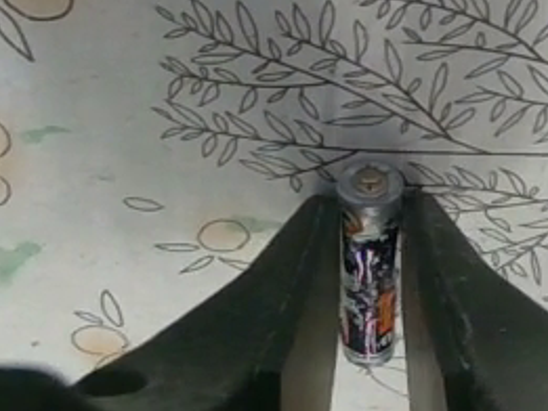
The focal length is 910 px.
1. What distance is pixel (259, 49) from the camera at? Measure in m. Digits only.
0.128
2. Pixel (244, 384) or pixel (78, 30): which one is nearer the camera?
pixel (244, 384)
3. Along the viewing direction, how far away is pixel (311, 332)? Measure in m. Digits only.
0.115
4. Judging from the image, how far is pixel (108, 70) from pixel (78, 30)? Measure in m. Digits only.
0.008
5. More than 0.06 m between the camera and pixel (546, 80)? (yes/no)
Yes.
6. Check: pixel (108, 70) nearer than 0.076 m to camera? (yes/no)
No.
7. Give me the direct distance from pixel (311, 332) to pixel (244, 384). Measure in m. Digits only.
0.040
